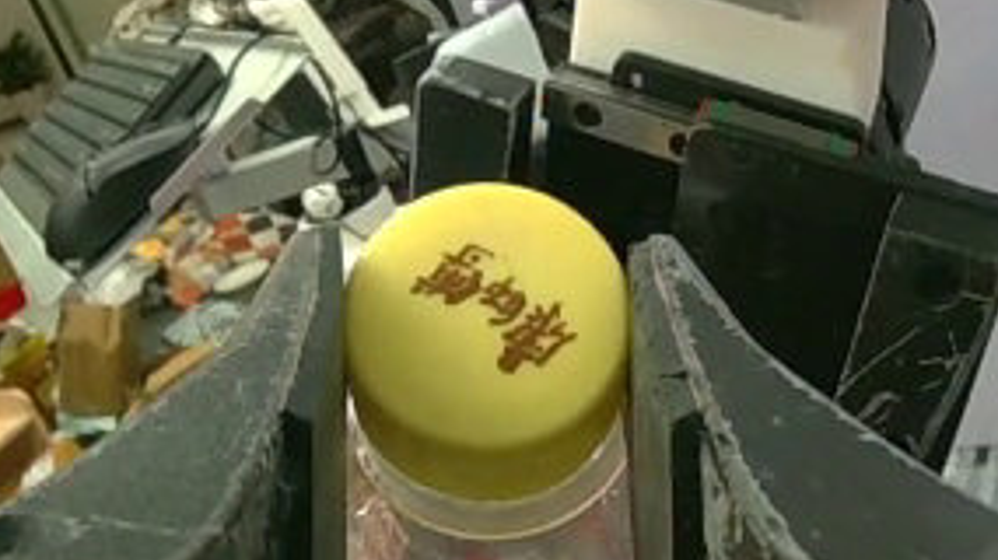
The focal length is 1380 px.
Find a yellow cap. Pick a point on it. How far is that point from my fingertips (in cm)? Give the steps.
Where the fingertips would meet: at (496, 261), depth ≈ 14.9 cm
Yellow cap: at (488, 306), depth ≈ 13.7 cm
Ahead = object depth − fingertip depth = 13.7 − 14.9 = -1.2 cm
Right of the fingertips ≈ -0.1 cm
Down from the fingertips ≈ 0.3 cm
Straight-line distance = √(ahead² + right² + down²) = √((-1.2)² + (-0.1)² + 0.3²) = 1.2 cm
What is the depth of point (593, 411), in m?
0.133
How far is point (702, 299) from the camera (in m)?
0.123
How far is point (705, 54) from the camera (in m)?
0.261
